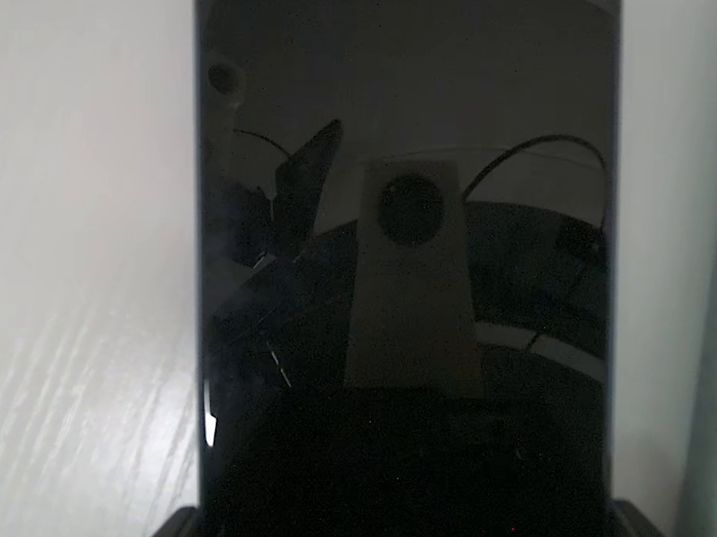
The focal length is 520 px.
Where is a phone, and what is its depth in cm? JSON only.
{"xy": [408, 51], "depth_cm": 8.9}
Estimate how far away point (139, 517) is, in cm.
10.0
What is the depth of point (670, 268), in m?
0.10
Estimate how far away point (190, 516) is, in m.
0.09
